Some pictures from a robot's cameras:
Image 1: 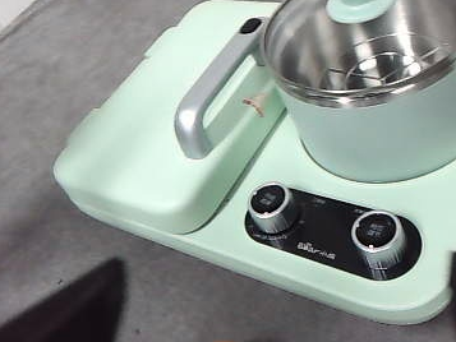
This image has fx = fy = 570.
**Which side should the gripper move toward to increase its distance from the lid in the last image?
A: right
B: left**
B

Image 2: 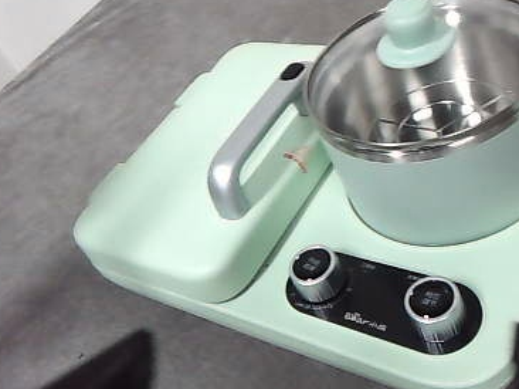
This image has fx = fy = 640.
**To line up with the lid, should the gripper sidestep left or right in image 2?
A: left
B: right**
B

